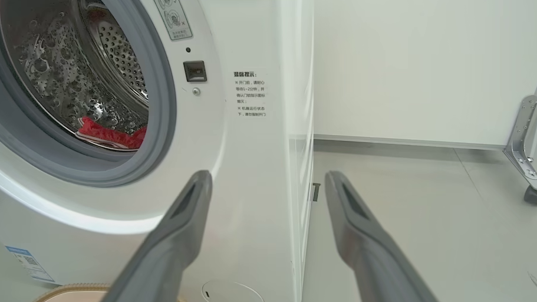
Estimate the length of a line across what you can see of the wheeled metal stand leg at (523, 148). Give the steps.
Actual span ≈ 23.8 cm
Edges: (518, 111), (532, 203)
Apparent span = √((532 - 518)² + (203 - 111)²) = 93 px
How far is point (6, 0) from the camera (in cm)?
38.0
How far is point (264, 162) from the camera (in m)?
0.306
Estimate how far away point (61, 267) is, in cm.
52.8
